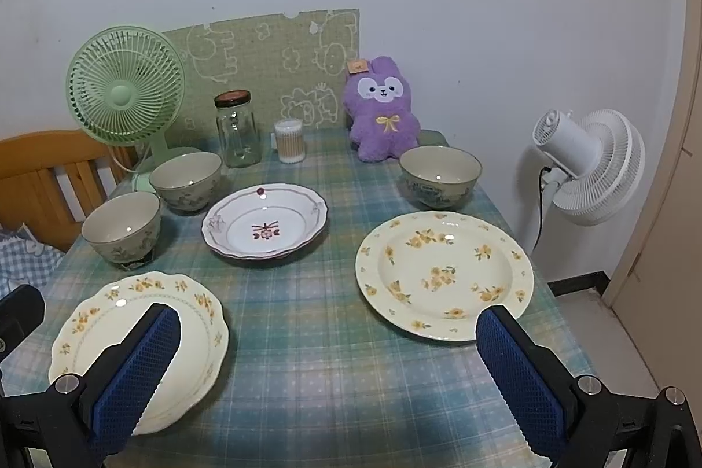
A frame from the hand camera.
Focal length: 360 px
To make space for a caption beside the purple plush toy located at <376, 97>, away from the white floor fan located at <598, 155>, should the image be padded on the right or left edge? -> left
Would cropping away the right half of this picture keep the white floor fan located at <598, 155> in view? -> no
